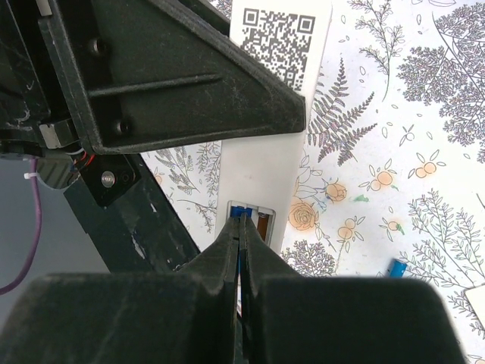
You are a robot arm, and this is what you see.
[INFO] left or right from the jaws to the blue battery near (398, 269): Right.
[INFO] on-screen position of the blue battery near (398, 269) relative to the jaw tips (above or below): Below.
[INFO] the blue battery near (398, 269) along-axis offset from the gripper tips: 0.029 meters.
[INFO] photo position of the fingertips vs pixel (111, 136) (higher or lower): Lower.
